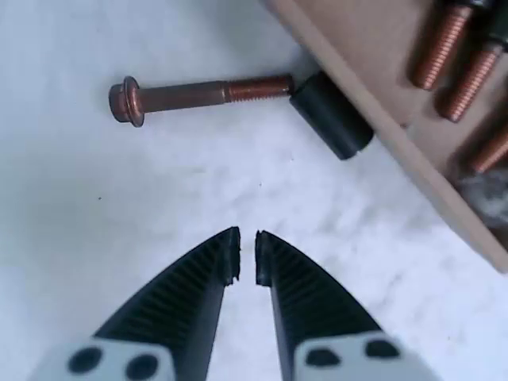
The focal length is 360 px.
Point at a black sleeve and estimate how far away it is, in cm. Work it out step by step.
Pixel: (332, 116)
Opposite edges: (302, 82), (361, 149)
Size in pixels = √((361 − 302)² + (149 − 82)²) = 89 px
True size ≈ 3.7 cm
Distance = focal length × true size ÷ size in pixels = 360 × 3.7 ÷ 89 = 15.0 cm
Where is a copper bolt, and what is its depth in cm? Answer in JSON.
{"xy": [198, 94], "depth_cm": 15.0}
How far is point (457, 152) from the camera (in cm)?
16.4
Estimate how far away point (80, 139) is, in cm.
16.5
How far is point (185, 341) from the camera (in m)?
0.083
